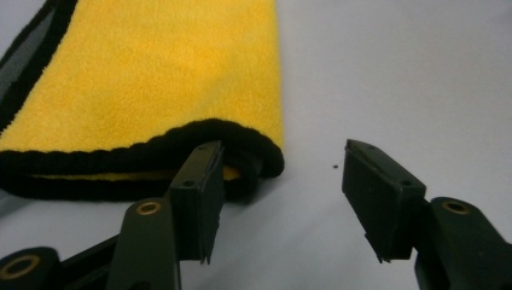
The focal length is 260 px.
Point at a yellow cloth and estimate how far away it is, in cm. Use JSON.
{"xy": [164, 64], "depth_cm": 15.0}
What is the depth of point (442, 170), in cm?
15.7
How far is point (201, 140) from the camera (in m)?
0.099
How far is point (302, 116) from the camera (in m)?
0.168
